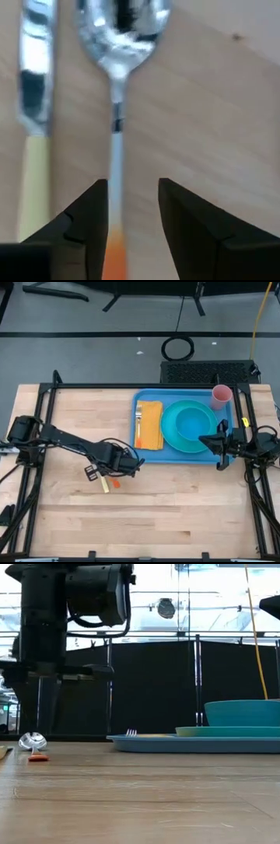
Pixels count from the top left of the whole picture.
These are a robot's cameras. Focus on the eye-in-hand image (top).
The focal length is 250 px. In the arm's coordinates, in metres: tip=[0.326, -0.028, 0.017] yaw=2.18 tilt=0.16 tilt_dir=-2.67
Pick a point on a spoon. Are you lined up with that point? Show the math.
Spoon: at (117, 116)
Spot straight below the gripper: (125, 168)
Gap right in the image ≈ -0.004 m
Gap up in the image ≈ 0.029 m
Image right, in the arm's axes = (cos(yaw), sin(yaw)) = (cos(2.18), sin(2.18)) = (-0.572, 0.820)
Image up, in the arm's axes = (-sin(yaw), cos(yaw)) = (-0.820, -0.572)
Move = gap right * image right + gap up * image up = -0.004 * (-0.572, 0.820) + 0.029 * (-0.820, -0.572) = (-0.021, -0.020) m
Goal = tip + move = (0.326, -0.028) + (-0.021, -0.020) = (0.305, -0.048) m
Length of the move = sqrt((-0.021)^2 + (-0.020)^2) = 0.029 m
Lined up (within 0.02 m)? 0.029 >= 0.02, so no
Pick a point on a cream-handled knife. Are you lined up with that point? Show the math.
Cream-handled knife: at (34, 156)
Spot straight below the gripper: (125, 168)
Gap right in the image ≈ -0.048 m
Gap up in the image ≈ 0.009 m
Image right, in the arm's axes = (cos(yaw), sin(yaw)) = (cos(2.18), sin(2.18)) = (-0.572, 0.820)
Image up, in the arm's axes = (-sin(yaw), cos(yaw)) = (-0.820, -0.572)
Move = gap right * image right + gap up * image up = -0.048 * (-0.572, 0.820) + 0.009 * (-0.820, -0.572) = (0.020, -0.045) m
Goal = tip + move = (0.326, -0.028) + (0.020, -0.045) = (0.346, -0.073) m
Length of the move = sqrt(0.020^2 + (-0.045)^2) = 0.049 m
Lined up (within 0.02 m)? 0.049 >= 0.02, so no
